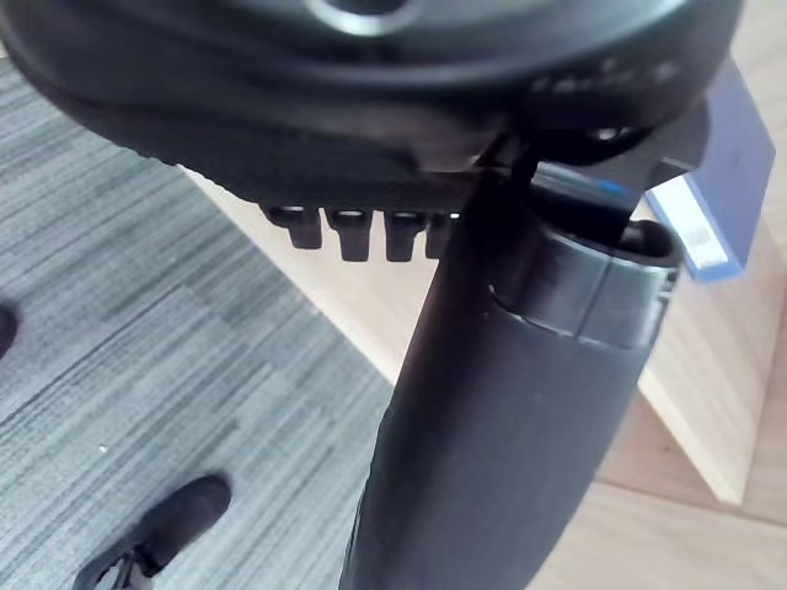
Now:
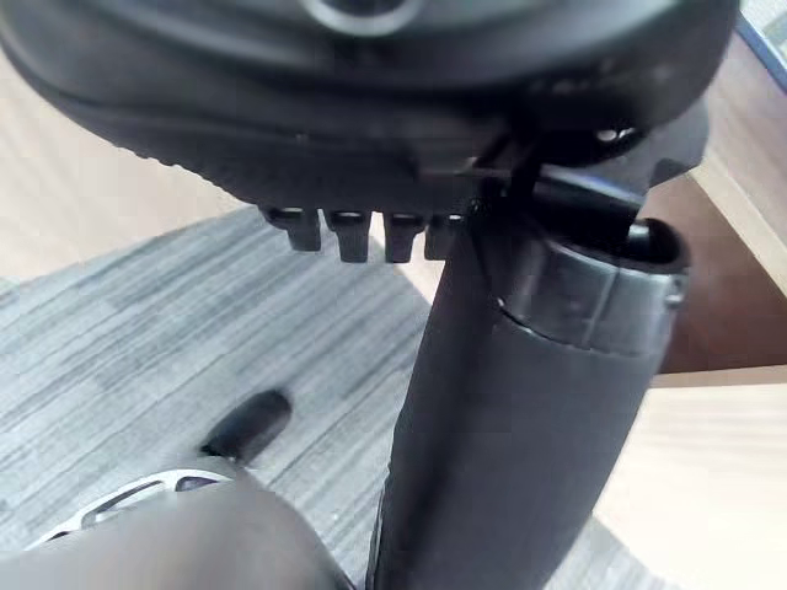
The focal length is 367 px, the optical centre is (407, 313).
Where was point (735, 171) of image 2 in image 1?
out of view
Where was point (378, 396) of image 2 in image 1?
[156, 315]
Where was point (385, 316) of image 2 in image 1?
[163, 224]
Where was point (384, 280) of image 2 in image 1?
[160, 182]
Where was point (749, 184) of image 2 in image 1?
out of view
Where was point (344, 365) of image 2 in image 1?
[106, 281]
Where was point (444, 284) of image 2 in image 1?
on the gripper
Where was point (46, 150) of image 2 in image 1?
out of view
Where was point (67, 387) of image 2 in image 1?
out of view
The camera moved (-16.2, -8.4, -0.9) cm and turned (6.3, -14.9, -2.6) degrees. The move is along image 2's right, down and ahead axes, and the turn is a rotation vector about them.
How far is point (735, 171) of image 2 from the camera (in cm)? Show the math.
Same point in image 1: out of view, so can't triangulate
Depth by eye ≈ 23.0 cm
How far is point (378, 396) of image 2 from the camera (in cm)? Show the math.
Same point in image 1: (156, 315)
Lens distortion: small
Without the rotation = (156, 315) rotated by (-6.3, 14.9, 2.6) degrees = (276, 345)
Parallax in x = 276 − 378 = -102 px
Pixels from centre = 276 − 407 = -131 px
Depth = (focal length × move right − pixels from centre × move ahead) ÷ parallax = (367 × (-16.2) − (-131) × (-0.9)) ÷ (-102) = (-5945.4 − 117.9) ÷ (-102) = -6063.3 ÷ (-102) = 59.4 cm
